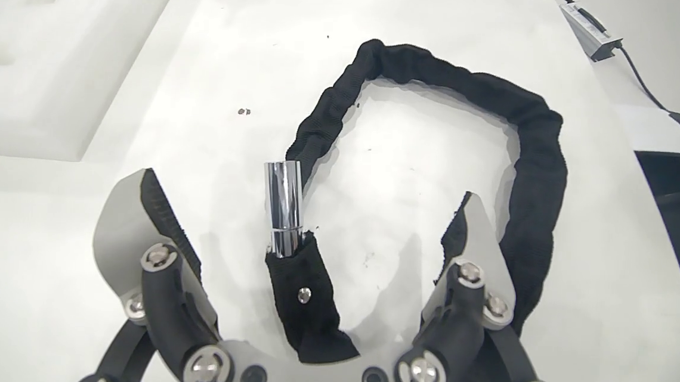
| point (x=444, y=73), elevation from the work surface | 20 mm. |
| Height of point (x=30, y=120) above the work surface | 40 mm. |
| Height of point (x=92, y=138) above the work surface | 0 mm. |
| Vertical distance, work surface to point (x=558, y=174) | 23 mm. |
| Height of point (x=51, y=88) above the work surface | 40 mm. |
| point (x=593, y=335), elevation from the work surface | 0 mm. |
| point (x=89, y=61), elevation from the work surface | 29 mm. |
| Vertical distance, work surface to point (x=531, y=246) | 25 mm. |
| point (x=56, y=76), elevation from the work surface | 40 mm. |
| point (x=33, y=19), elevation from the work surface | 31 mm. |
